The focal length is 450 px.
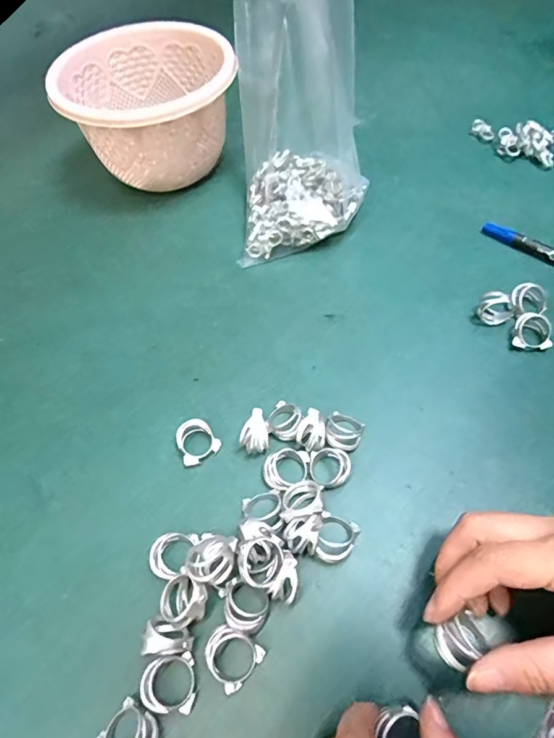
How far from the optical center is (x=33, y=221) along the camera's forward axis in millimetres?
391

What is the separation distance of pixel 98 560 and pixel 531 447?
25.7 cm

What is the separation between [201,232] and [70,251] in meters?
0.110

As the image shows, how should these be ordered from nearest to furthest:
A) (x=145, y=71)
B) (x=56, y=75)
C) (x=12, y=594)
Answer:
(x=12, y=594) → (x=56, y=75) → (x=145, y=71)

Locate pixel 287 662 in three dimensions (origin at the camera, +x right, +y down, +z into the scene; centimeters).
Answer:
(0.5, 14.2, 21.6)

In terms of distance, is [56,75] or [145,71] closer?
[56,75]

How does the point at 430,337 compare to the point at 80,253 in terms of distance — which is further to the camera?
the point at 80,253

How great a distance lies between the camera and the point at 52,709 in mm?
211

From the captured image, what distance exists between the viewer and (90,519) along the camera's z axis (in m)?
0.256

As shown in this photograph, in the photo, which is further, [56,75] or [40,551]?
[56,75]

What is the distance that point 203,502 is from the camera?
258mm

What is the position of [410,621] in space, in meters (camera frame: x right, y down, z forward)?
(0.066, 0.125, 0.222)

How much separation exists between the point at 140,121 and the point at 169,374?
7.72 inches

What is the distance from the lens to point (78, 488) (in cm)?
26.5

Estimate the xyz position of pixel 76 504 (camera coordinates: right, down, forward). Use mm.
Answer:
(-117, 79, 260)

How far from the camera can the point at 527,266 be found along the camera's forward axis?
1.093ft

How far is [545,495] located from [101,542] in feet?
0.818

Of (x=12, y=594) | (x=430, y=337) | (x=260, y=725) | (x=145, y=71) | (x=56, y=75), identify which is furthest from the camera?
(x=145, y=71)

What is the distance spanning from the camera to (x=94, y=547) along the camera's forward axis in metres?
0.248

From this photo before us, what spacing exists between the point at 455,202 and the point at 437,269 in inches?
3.02

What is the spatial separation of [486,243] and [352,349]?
0.145 metres

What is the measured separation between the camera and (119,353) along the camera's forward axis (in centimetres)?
31.6

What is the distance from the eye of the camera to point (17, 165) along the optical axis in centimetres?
43.7
